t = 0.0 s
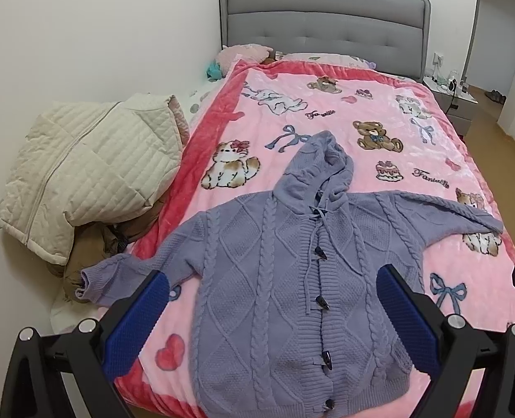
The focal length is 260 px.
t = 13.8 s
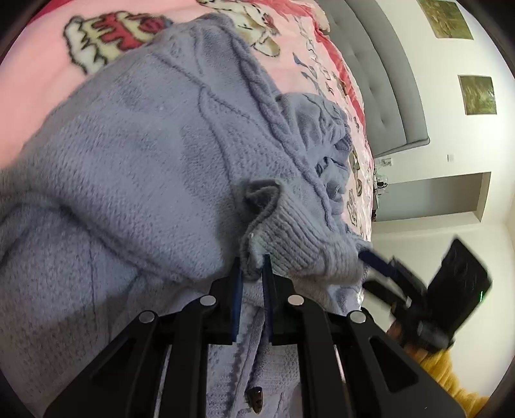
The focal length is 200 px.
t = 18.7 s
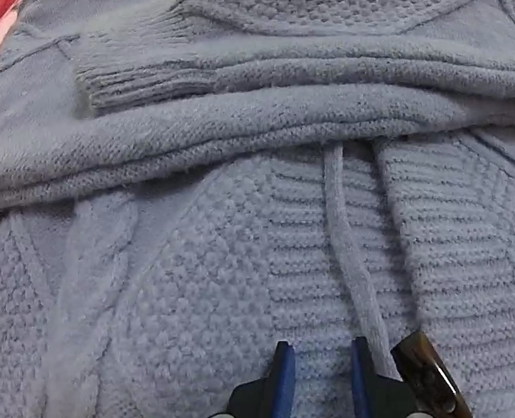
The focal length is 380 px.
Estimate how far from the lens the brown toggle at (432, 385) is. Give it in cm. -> Looks like 8.9 centimetres.
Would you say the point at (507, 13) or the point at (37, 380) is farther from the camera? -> I think the point at (507, 13).
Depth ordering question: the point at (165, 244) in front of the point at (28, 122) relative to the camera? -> yep
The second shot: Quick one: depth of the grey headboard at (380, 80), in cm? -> Close to 100.9 centimetres.
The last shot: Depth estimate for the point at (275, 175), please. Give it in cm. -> About 14.0 centimetres from the camera.
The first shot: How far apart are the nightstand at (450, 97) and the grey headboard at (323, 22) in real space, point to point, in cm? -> About 106.0 centimetres apart.
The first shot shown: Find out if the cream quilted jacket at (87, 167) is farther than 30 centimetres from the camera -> yep
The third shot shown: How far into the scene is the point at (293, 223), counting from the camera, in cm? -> I'd estimate 13.1 centimetres.
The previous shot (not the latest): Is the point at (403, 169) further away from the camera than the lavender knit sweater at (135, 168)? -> yep
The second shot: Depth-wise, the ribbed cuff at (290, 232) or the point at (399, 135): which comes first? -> Looks like the ribbed cuff at (290, 232).
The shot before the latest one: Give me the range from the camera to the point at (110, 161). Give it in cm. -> The point at (110, 161) sits about 6.3 centimetres away.
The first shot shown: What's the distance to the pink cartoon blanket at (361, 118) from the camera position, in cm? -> About 98.5 centimetres.
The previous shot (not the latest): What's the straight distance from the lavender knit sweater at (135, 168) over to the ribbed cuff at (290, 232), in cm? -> Approximately 9.6 centimetres.
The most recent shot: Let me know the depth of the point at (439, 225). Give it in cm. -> Somewhere near 12.6 centimetres.
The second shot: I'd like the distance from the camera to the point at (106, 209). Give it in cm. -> Roughly 6.3 centimetres.
